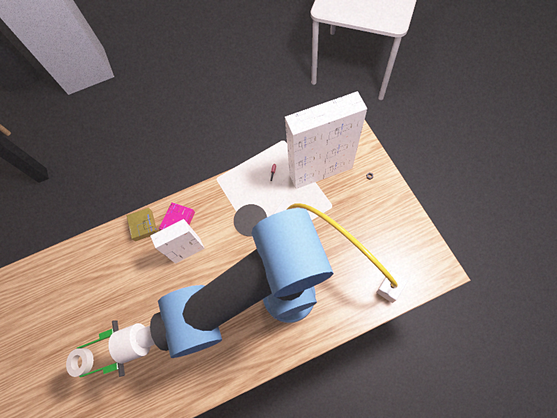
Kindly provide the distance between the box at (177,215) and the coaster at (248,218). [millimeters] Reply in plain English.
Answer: Best guess: 212 mm.
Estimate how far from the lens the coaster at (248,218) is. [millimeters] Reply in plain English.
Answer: Around 1149 mm.
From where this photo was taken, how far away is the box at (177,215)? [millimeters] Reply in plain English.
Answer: It's about 1142 mm away.
